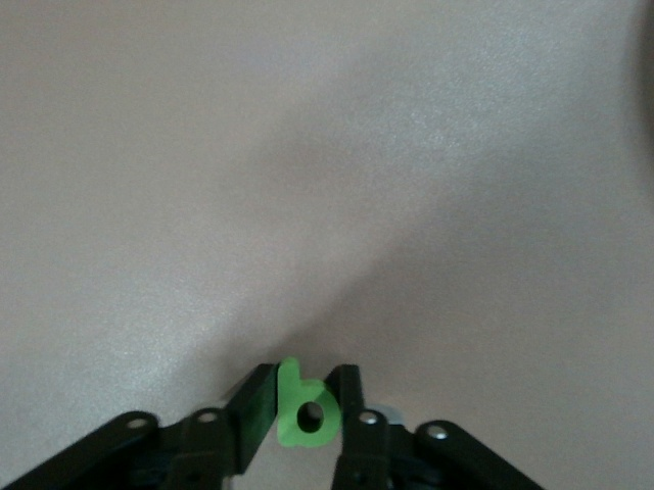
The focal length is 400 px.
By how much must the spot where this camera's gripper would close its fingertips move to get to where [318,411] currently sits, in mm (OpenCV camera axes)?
(6, 1, -12)

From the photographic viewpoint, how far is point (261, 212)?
157 millimetres

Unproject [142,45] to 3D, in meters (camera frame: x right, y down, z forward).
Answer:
(-0.075, -0.081, 0.156)

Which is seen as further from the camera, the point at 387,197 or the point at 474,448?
the point at 387,197

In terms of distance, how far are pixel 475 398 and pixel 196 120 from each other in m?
0.159

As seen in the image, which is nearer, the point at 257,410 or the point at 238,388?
the point at 257,410

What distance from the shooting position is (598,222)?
163 millimetres

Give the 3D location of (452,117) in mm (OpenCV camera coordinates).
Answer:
(50, -54, 161)

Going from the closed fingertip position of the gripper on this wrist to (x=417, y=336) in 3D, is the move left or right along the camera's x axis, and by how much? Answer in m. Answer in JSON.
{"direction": "right", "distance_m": 0.045}

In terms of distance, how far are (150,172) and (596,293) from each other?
188 millimetres

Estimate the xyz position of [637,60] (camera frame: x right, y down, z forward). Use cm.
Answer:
(12.8, -7.9, 16.5)

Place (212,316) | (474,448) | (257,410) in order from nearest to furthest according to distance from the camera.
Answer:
1. (474,448)
2. (257,410)
3. (212,316)

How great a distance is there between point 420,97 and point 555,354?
0.119 metres

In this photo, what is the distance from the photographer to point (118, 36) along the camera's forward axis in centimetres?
15.5

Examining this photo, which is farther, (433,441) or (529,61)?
(529,61)

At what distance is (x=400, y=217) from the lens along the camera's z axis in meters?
0.160

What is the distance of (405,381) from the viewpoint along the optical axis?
15.9 cm

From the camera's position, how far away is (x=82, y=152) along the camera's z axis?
0.507ft

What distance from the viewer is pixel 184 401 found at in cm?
15.5

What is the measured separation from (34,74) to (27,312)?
9.4 centimetres

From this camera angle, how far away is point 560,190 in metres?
0.163

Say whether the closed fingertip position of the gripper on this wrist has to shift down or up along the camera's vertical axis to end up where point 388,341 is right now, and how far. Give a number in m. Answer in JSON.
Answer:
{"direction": "up", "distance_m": 0.025}

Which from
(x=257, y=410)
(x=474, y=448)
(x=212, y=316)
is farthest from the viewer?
(x=212, y=316)

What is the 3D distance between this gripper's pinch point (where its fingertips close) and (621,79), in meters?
0.188

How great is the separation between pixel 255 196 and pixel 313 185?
0.023 m

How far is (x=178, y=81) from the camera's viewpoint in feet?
0.513

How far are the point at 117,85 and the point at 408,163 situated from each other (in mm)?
120
